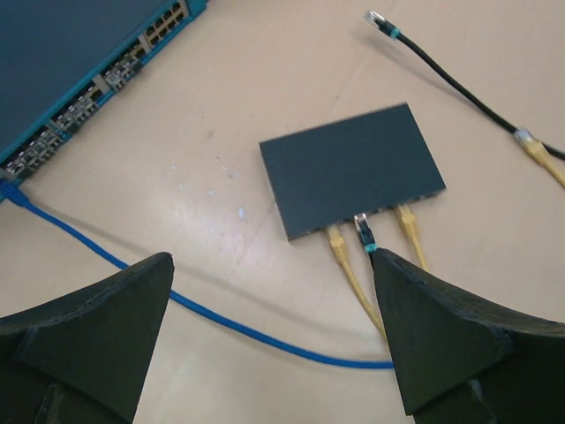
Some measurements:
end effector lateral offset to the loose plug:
Right 4 inches.
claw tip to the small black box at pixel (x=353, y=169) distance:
8 inches.
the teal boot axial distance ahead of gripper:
4 inches.
